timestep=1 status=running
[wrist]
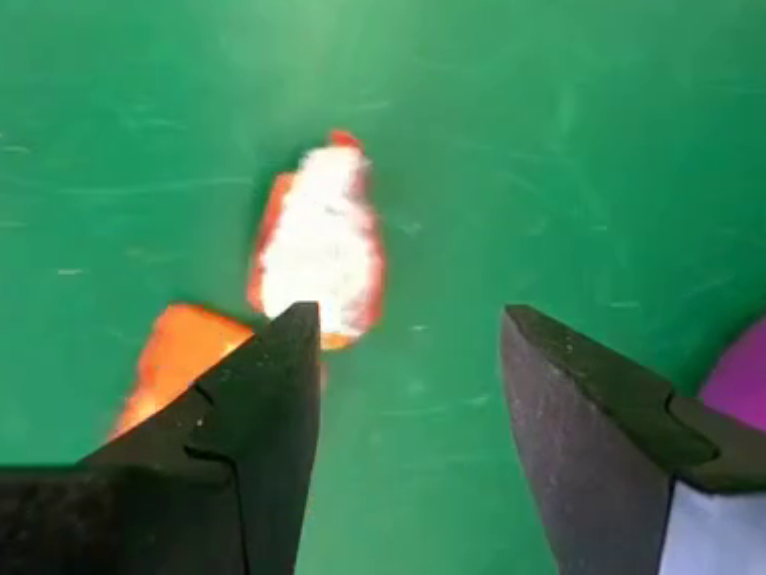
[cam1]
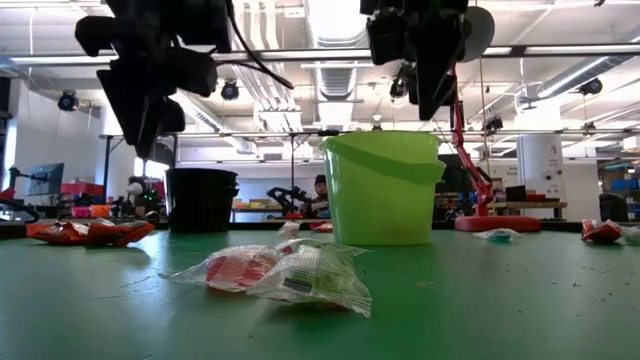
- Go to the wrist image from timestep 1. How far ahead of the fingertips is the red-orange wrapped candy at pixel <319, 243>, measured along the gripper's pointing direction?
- ~7.6 cm
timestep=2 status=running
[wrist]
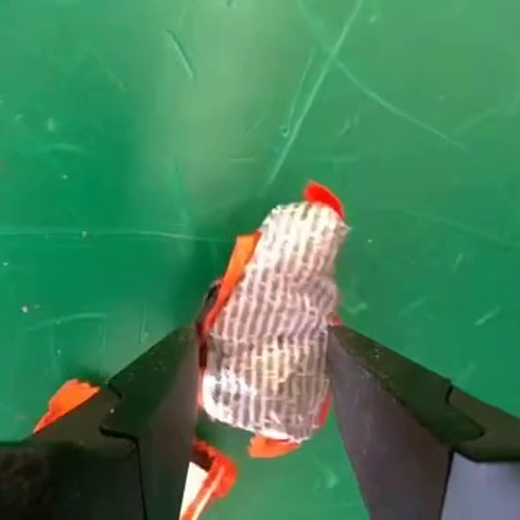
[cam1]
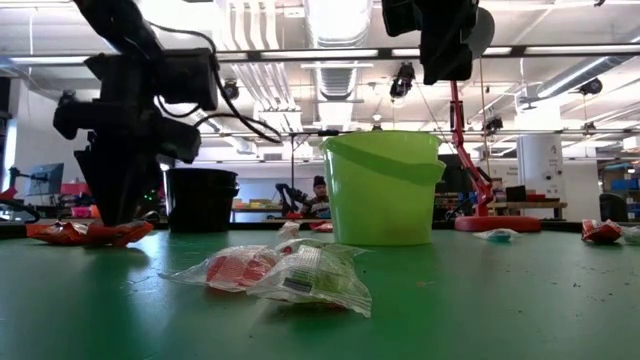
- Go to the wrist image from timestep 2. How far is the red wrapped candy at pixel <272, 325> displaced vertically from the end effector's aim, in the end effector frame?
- 0.8 cm up
